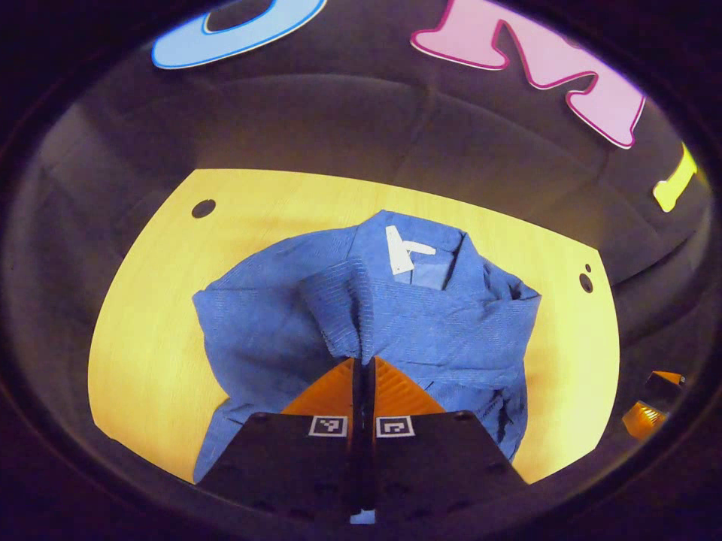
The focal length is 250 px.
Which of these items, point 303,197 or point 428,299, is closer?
point 428,299

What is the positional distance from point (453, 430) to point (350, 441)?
3.7cm

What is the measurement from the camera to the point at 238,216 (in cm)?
40.9

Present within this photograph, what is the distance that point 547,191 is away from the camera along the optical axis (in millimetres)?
349

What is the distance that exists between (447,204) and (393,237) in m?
0.171

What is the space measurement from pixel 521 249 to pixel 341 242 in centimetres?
36.8

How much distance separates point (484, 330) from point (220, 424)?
1.275 feet

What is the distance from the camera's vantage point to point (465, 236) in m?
0.393

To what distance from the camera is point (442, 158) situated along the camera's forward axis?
1.190 ft

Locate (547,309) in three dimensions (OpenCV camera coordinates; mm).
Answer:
(353, 81, 351)

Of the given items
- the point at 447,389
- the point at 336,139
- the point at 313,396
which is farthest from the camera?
the point at 336,139

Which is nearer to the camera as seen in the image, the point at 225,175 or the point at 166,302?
the point at 166,302

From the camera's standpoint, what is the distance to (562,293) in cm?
37.4

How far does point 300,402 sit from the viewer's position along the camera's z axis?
3.65 inches

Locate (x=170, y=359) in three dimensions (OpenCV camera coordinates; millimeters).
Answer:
(-291, 151, 255)

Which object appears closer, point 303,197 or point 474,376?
point 474,376

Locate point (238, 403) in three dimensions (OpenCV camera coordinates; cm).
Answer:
(-15.4, 18.8, 22.9)

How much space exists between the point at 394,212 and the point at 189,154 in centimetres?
51.4

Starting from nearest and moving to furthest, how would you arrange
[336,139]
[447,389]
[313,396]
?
[313,396]
[447,389]
[336,139]

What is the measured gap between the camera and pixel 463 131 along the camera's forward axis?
0.286 meters

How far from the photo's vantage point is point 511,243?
16.81 inches

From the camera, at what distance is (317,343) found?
0.273 m
